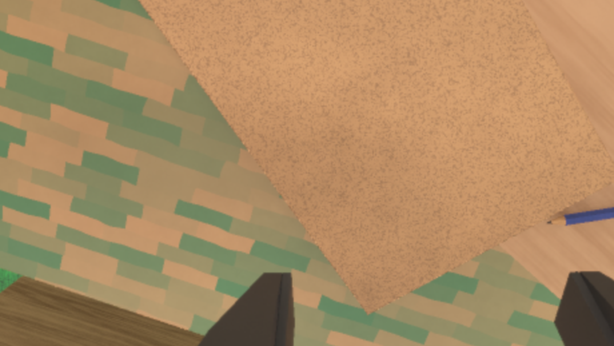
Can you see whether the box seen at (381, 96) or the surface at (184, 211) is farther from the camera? surface at (184, 211)
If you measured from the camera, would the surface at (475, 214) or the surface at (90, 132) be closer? surface at (475, 214)
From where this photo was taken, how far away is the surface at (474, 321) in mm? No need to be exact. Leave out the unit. 351
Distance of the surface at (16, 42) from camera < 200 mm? no
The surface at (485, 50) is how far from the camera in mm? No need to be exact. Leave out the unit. 246
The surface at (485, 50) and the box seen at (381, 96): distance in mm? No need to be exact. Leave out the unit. 51
